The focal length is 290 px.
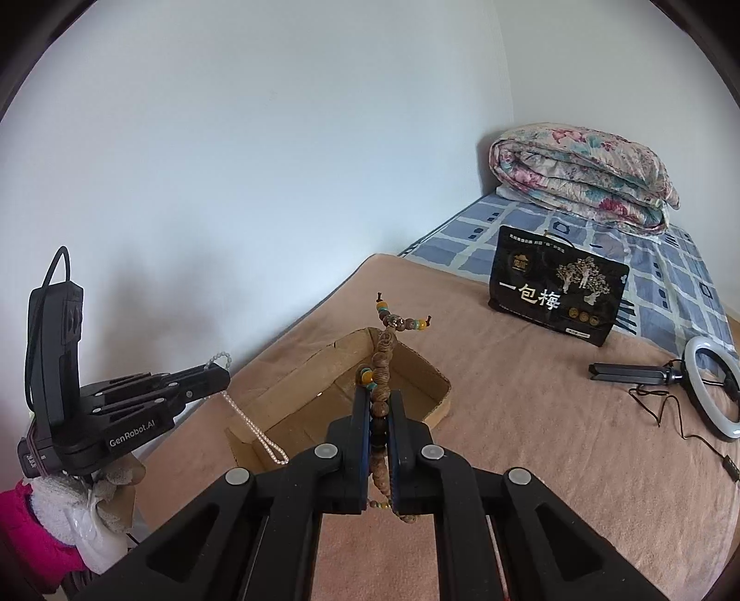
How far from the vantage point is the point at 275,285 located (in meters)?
0.51

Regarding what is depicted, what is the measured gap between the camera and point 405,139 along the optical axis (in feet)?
1.98

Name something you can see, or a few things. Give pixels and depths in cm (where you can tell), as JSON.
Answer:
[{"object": "pearl strand", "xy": [252, 423]}, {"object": "box", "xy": [440, 393]}, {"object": "folded floral quilt", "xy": [583, 178], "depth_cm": 68.5}, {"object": "brown bead necklace", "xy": [383, 365]}, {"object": "black snack bag", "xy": [558, 291], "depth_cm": 39.7}, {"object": "ring light", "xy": [715, 393]}]

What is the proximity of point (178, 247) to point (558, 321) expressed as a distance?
0.62 metres

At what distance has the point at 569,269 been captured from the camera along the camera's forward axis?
0.37 metres

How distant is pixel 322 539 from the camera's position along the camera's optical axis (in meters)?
0.26

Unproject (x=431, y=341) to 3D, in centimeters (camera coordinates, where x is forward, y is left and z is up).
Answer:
(46.4, -9.8, -3.3)

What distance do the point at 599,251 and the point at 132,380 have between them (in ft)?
3.23

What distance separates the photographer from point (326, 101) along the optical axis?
0.42m

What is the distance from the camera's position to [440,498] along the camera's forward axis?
6.3 centimetres

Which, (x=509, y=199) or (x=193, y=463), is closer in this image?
(x=193, y=463)

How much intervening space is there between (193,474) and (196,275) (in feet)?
1.04

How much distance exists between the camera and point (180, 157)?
0.953ft

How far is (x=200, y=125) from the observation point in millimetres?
288

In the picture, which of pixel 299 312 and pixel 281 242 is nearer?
pixel 281 242

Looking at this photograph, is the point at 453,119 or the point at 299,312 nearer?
the point at 299,312

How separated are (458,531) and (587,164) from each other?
42.37 inches

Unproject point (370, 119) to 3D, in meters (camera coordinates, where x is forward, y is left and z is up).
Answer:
(0.504, 0.004, 0.438)
